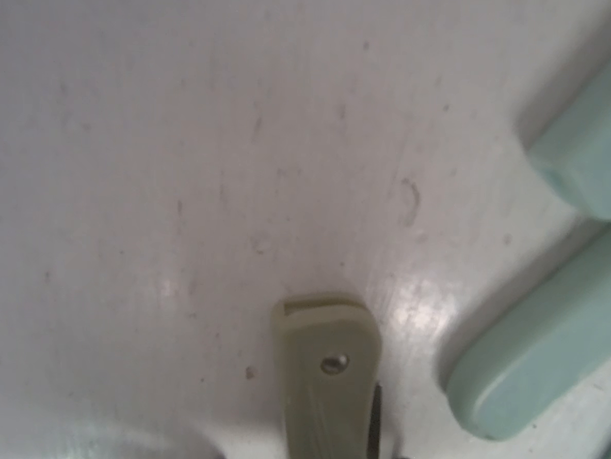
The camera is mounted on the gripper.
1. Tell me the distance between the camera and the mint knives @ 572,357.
About 7.3 cm
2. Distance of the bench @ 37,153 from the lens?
About 5.6 cm
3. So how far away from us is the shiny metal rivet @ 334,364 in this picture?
About 6.7 cm
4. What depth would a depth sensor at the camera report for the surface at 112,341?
About 6.9 cm
